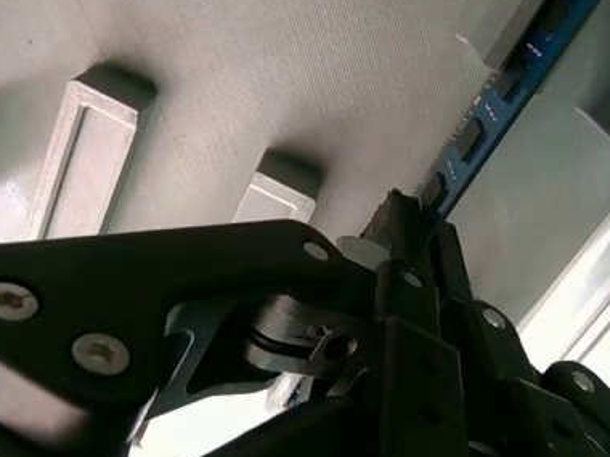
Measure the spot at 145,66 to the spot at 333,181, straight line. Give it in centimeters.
5.5 centimeters

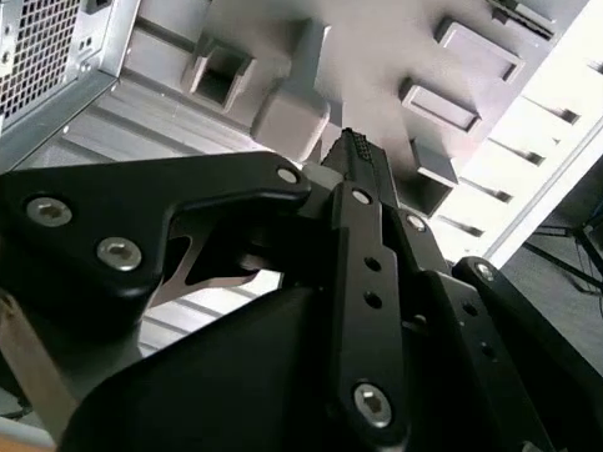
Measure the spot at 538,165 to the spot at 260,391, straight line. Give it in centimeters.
37.1 centimeters

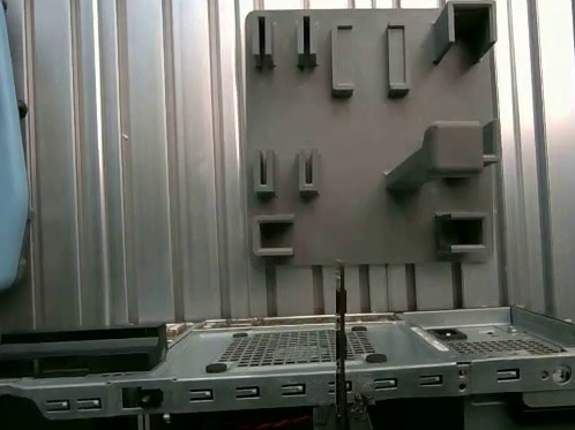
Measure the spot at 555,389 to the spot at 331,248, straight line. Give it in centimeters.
20.3 centimeters

